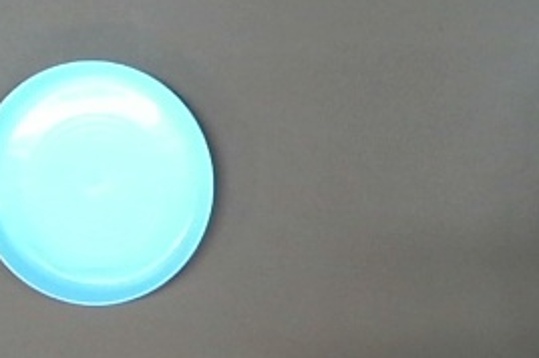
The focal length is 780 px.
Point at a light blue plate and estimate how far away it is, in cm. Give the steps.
Position in the image: (93, 159)
Edge pixels: (93, 61), (93, 304)
Span in pixels = 304 − 61 = 243 px
Real span ≈ 18.6 cm
Depth = focal length × real span / span in pixels = 780 × 18.6 / 243 = 59.7 cm
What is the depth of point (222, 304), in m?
0.620
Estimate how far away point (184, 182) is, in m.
0.598
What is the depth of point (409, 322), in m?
0.613
